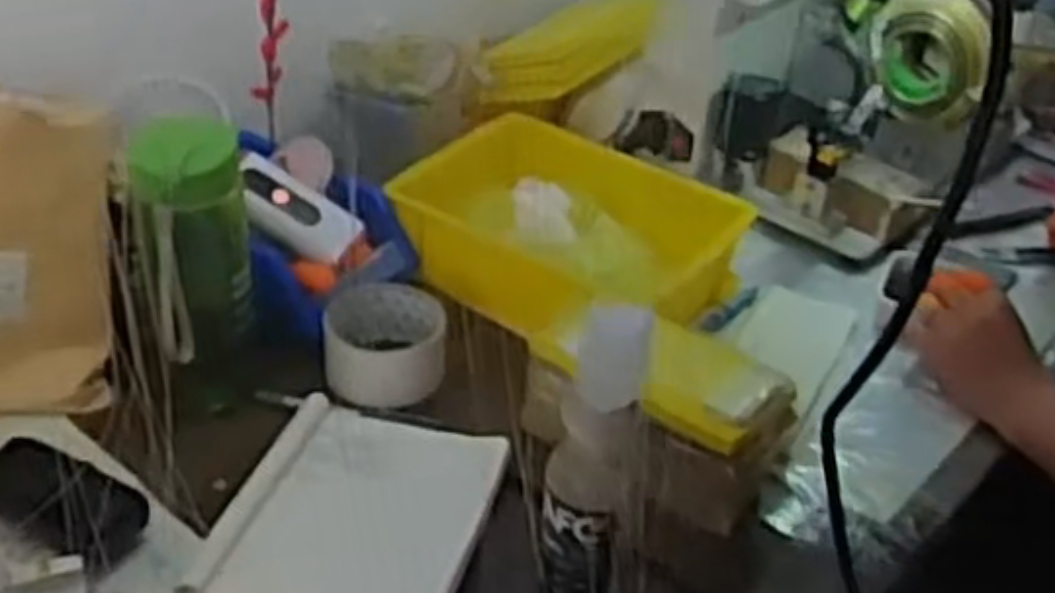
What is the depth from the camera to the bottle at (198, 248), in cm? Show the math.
Edges: (178, 115), (213, 415)
Real size parallel to the image plane ~ 19.7 cm
Size in the image = sqrt((213 - 178)**2 + (415 - 115)**2) = 302 px
Focal length ~ 1320 px
Depth = focal length * real size / size in the image = 1320 * 19.7 / 302 = 86.1 cm
